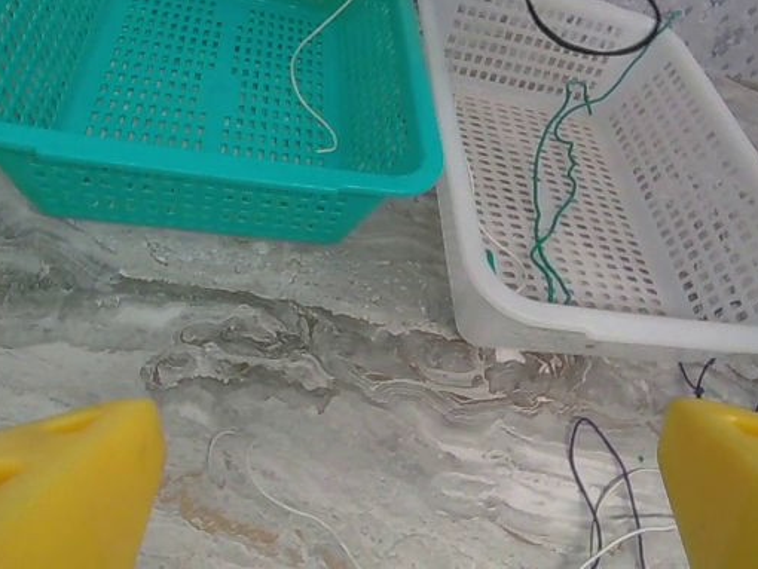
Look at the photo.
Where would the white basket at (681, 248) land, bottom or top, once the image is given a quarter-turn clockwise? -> bottom
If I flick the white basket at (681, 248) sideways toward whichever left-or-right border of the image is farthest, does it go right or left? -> left
